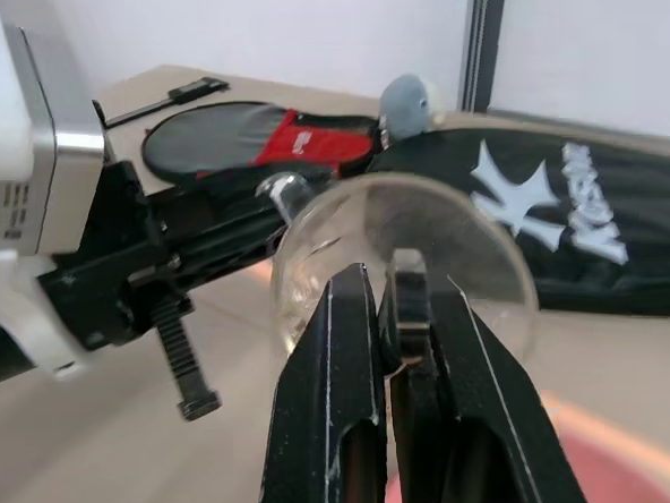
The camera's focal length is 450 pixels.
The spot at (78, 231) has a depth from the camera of 121 millimetres.
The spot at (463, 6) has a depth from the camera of 664 millimetres.
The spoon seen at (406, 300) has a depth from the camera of 65 millimetres.
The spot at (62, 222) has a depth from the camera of 116 millimetres.
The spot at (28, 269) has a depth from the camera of 125 millimetres.
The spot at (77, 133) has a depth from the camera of 101 millimetres.
